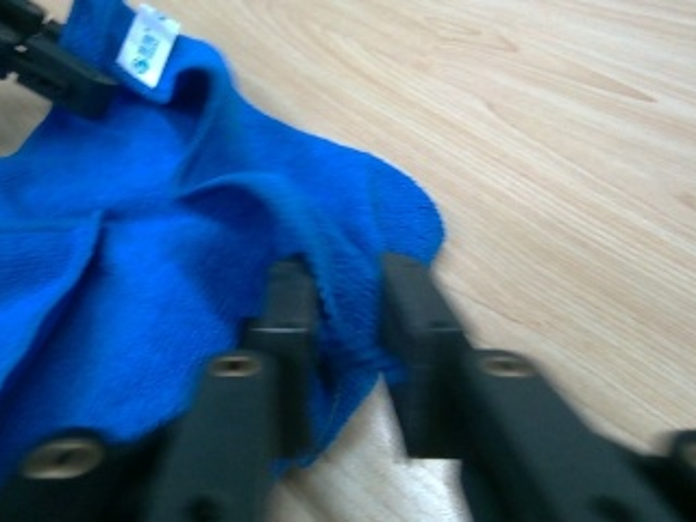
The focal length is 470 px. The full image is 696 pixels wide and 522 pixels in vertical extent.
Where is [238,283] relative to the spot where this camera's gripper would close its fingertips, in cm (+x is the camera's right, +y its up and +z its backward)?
(-3.7, -0.2, -5.0)

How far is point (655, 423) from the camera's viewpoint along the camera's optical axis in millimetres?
148

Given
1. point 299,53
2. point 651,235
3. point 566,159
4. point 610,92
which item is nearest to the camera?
point 651,235

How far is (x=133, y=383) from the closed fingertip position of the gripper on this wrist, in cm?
7.8

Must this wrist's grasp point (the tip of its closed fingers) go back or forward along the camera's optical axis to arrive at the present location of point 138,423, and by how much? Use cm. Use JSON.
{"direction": "forward", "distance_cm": 1.8}

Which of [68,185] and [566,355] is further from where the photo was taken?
[68,185]

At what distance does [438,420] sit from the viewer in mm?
79

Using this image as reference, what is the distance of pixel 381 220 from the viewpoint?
175mm

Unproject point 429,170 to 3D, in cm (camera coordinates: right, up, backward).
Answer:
(3.5, 4.0, -21.3)

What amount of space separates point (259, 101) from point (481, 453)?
0.738ft

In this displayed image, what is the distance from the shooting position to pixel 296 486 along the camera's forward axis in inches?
5.43

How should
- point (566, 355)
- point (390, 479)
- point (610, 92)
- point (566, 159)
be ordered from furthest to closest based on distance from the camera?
1. point (610, 92)
2. point (566, 159)
3. point (566, 355)
4. point (390, 479)

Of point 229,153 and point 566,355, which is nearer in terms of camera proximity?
point 566,355

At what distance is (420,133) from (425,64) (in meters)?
0.059

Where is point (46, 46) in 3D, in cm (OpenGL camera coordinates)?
(-13.2, 9.4, -19.4)

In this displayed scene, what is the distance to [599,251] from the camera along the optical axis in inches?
7.29

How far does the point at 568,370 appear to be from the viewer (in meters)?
0.157

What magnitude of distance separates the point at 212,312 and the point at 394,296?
91 millimetres

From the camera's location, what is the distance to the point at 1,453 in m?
0.128

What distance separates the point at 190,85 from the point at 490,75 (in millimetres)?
154

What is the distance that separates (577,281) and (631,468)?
0.137 m

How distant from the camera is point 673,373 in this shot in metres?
0.157

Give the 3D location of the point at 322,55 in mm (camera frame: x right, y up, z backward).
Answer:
(-15, 119, -272)

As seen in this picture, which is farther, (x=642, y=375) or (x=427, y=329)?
(x=642, y=375)

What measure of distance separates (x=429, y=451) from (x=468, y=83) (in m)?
0.216

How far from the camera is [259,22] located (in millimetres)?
298

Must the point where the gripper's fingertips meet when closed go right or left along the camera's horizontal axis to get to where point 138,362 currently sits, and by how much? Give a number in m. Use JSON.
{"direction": "left", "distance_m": 0.066}
